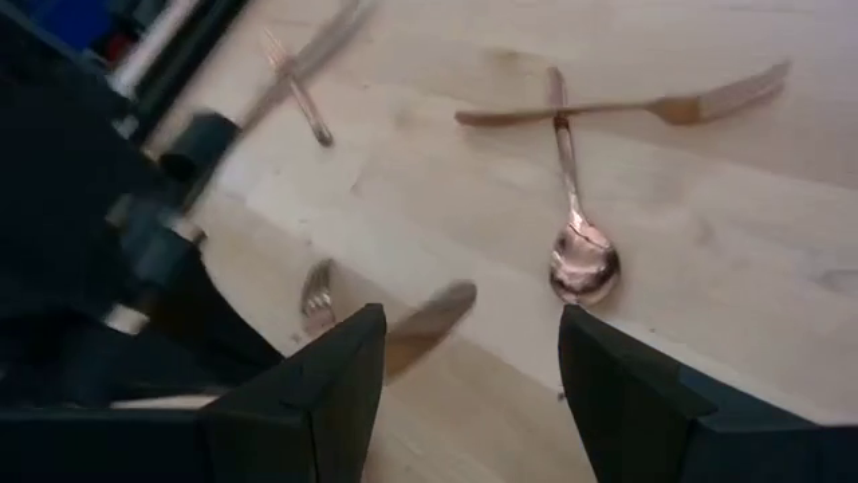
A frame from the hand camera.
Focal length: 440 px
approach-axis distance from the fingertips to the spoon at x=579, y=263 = 0.114 m
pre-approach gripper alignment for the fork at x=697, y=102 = right by 0.134 m and up by 0.045 m
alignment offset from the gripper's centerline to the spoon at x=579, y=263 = right by 0.068 m and down by 0.034 m
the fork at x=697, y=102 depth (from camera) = 0.234 m
